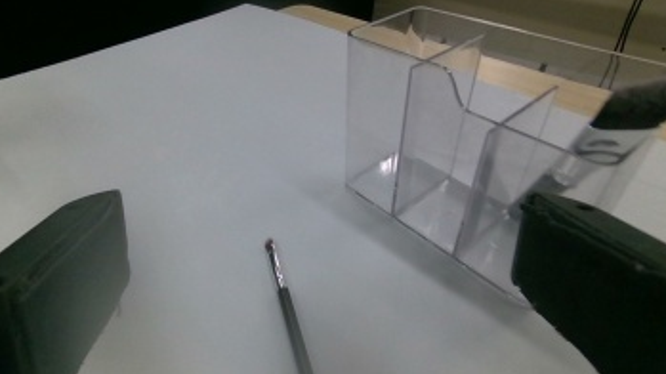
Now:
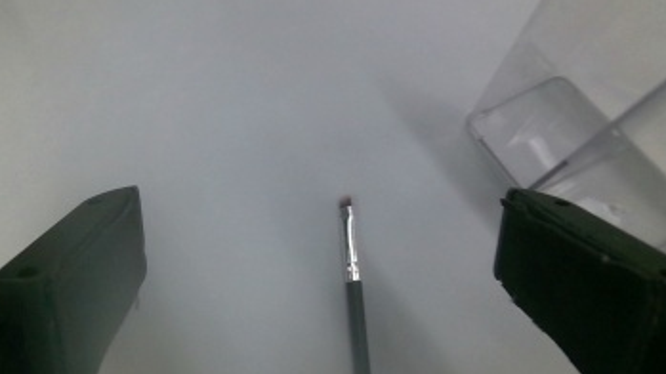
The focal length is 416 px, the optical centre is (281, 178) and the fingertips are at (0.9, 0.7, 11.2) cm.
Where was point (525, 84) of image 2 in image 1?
[375, 158]
